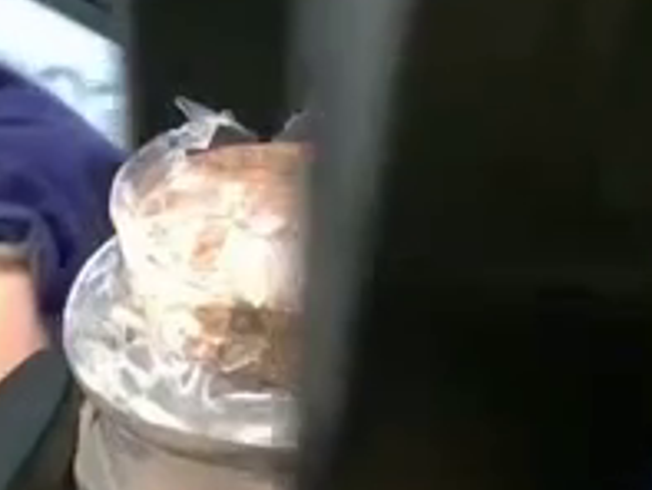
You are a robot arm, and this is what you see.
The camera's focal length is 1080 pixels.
Is the point at (590, 475) more than 14 centimeters from where the picture was taken? Answer in JSON.
=> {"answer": false}
Give me the depth of the point at (18, 488). Answer in cm. Answer in JSON.
=> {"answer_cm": 7.4}
Find the distance between the point at (120, 266) and the camera. Answer in cm. Answer in JSON.
=> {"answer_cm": 9.2}
Distance between the point at (627, 107) and the point at (200, 170) please
Answer in cm. Answer in JSON.
=> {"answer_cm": 5.1}
